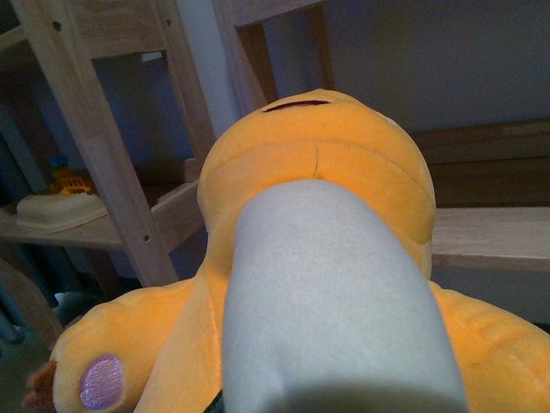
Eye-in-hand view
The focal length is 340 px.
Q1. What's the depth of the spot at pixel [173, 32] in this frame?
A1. About 0.519 metres from the camera.

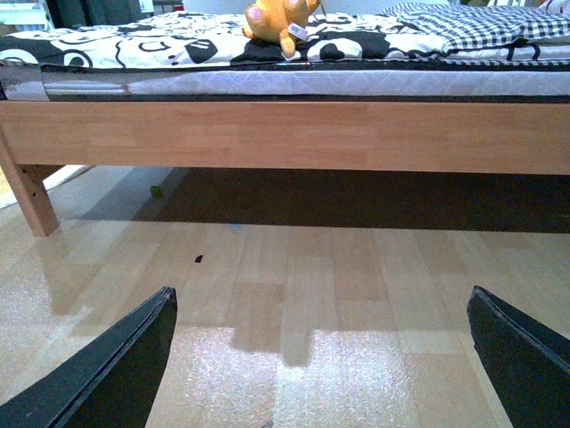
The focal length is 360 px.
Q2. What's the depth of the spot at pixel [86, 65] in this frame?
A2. About 0.856 metres from the camera.

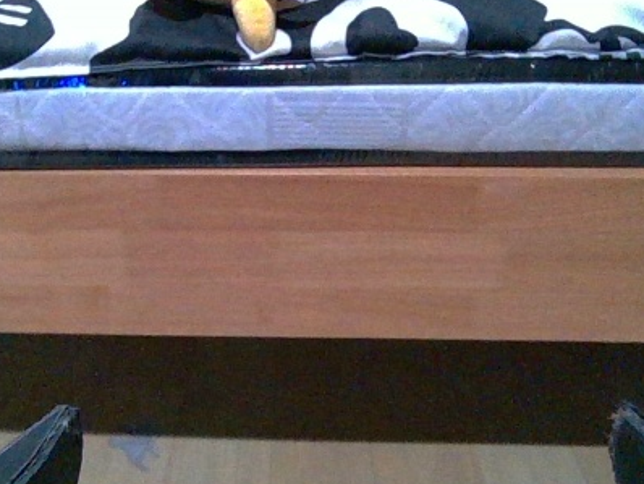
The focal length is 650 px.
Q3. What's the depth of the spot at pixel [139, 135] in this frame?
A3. About 0.531 metres from the camera.

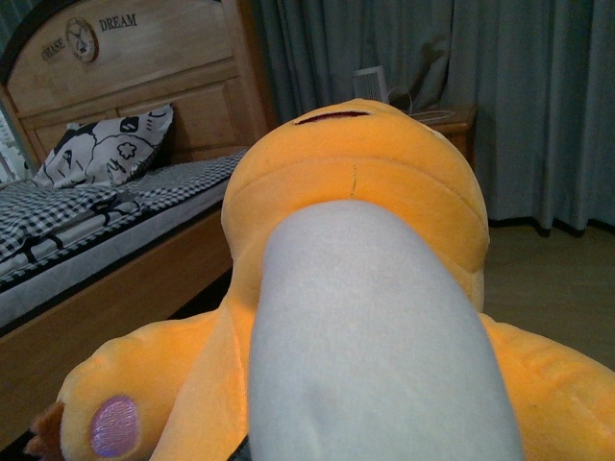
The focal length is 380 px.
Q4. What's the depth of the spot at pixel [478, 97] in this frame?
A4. About 1.657 metres from the camera.

